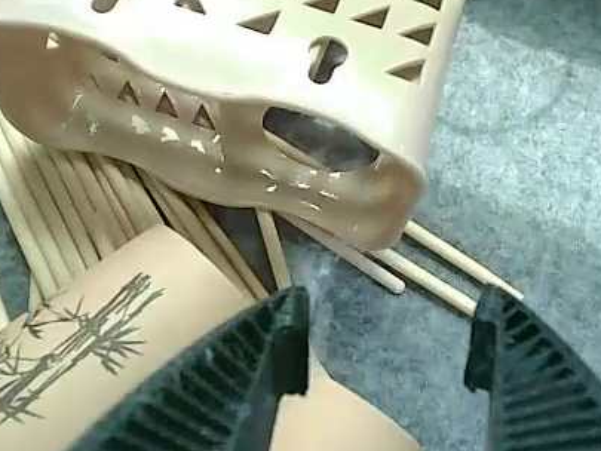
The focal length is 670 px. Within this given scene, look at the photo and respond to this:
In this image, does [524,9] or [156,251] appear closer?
[156,251]

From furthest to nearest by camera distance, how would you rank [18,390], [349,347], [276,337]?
[349,347]
[18,390]
[276,337]

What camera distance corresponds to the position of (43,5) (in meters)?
0.196

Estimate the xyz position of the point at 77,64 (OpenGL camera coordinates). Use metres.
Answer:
(-0.082, 0.060, -0.251)

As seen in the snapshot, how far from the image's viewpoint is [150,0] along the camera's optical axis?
0.656 ft

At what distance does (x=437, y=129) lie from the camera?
28.4 cm

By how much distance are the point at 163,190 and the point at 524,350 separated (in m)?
0.182

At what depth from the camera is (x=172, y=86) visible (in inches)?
7.44

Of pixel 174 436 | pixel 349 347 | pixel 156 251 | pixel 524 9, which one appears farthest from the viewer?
pixel 524 9

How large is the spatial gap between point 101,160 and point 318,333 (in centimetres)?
10.7

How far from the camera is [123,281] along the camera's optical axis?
0.190 m

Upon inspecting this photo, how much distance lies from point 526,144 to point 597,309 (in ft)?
0.245

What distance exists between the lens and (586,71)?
297mm

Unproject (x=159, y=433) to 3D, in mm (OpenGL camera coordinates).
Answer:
(-18, -27, -92)

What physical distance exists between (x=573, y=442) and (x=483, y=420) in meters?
0.166

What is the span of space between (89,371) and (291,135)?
0.128 metres

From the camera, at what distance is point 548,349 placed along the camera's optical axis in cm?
10.8

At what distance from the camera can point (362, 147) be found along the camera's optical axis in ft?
0.823

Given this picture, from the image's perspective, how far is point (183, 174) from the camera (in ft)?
0.866

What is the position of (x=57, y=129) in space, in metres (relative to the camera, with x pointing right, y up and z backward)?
(-0.091, 0.036, -0.257)

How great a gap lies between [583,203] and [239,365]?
0.705 ft

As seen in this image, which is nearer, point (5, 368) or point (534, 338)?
point (534, 338)

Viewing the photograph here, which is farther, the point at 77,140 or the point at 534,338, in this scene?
the point at 77,140
